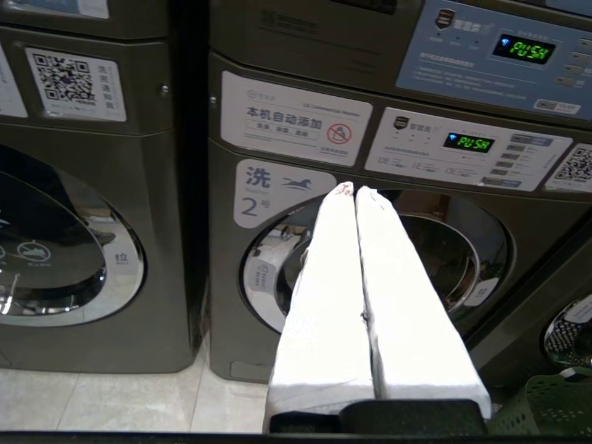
pixel (x=573, y=372) distance from viewpoint: 100.8 centimetres
farther of pixel (x=279, y=142) and the basket located at (x=576, y=407): The basket located at (x=576, y=407)
spatial distance the basket located at (x=576, y=407) to pixel (x=274, y=25): 136.0 centimetres
pixel (x=361, y=41) distance to camera: 44.7 centimetres
pixel (x=82, y=413) distance from viewpoint: 110.3 centimetres
straight-line distance pixel (x=361, y=41) to pixel (x=573, y=372): 104.3 centimetres
